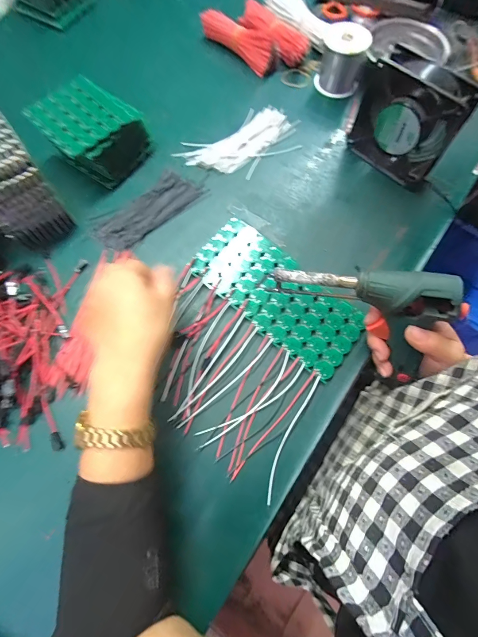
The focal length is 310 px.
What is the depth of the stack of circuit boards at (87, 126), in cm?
42.2
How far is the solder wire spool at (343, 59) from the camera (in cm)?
47.8
